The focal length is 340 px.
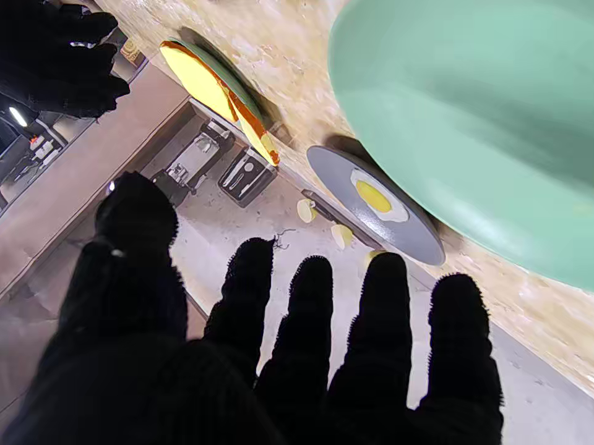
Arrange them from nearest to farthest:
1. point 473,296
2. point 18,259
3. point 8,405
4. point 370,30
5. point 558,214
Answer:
point 473,296 → point 370,30 → point 558,214 → point 8,405 → point 18,259

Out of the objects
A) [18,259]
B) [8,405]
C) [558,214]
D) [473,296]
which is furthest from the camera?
[18,259]

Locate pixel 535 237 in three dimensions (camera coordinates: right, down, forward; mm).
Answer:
(141, 9, 211)

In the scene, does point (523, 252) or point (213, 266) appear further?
point (213, 266)

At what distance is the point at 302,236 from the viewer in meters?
0.639

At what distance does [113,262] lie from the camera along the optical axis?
64 millimetres

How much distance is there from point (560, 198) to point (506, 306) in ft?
0.822

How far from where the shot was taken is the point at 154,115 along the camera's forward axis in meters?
0.808

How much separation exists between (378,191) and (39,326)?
762 millimetres

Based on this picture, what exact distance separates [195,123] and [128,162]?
18.3 centimetres

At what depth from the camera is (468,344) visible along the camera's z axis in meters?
0.110

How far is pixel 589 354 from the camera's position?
31.5 centimetres

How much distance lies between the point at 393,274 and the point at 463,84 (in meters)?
0.094

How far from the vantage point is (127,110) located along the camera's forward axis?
832 mm

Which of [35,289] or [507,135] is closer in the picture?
[507,135]

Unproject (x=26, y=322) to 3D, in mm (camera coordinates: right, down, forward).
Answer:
(-591, 220, 689)

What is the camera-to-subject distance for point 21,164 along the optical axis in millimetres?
841

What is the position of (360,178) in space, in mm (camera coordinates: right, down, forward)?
(64, -45, 351)

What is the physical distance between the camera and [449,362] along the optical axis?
0.355 feet

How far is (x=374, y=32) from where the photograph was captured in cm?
16.3

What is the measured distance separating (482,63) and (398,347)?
118 millimetres

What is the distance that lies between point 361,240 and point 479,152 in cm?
42.6

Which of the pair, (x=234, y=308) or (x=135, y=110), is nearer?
(x=234, y=308)
